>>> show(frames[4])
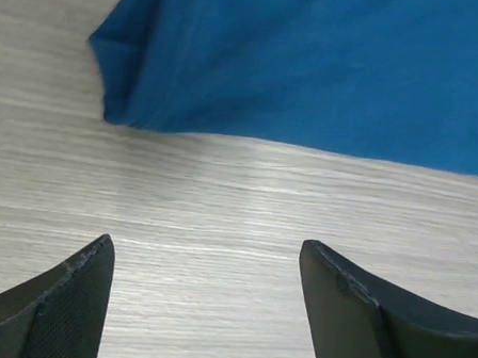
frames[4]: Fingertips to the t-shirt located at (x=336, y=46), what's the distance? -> 11.1 cm
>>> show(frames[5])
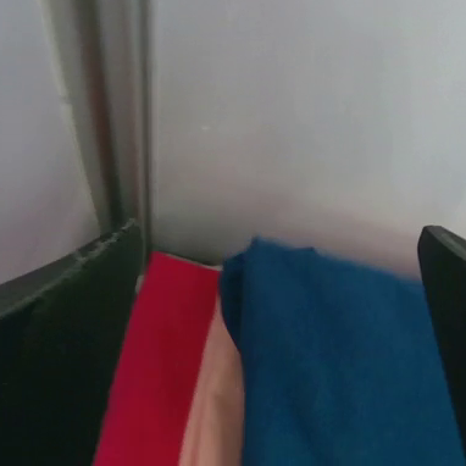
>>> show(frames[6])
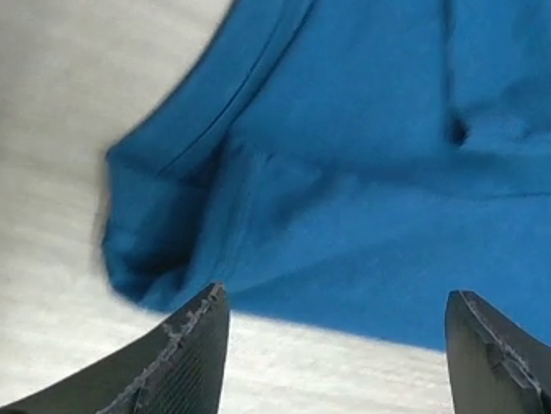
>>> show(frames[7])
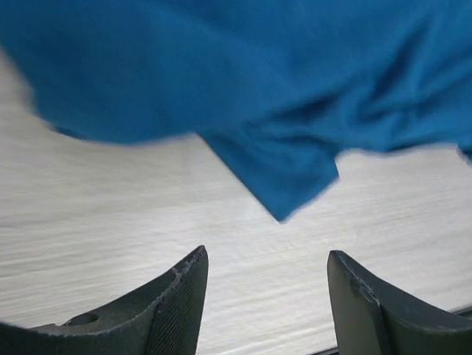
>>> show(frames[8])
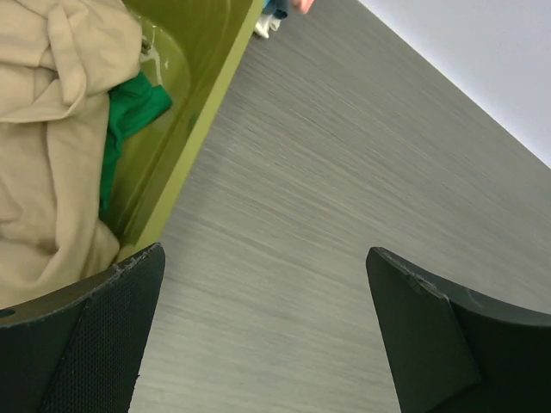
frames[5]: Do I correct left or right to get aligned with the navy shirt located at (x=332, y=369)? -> right
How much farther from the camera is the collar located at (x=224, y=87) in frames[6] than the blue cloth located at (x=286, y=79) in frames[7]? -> 5.1 cm
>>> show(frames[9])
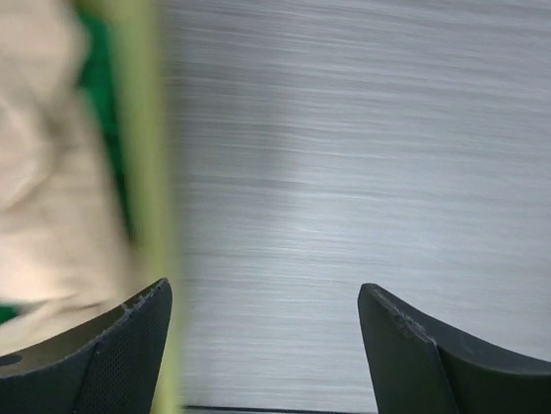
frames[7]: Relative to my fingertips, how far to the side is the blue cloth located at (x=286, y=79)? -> 0.9 cm to the right
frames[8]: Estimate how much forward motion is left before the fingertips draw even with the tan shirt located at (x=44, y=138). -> 11.0 cm
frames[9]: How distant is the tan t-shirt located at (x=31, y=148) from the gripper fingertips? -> 19.3 cm
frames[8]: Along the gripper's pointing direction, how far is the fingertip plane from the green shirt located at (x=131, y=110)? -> 17.6 cm
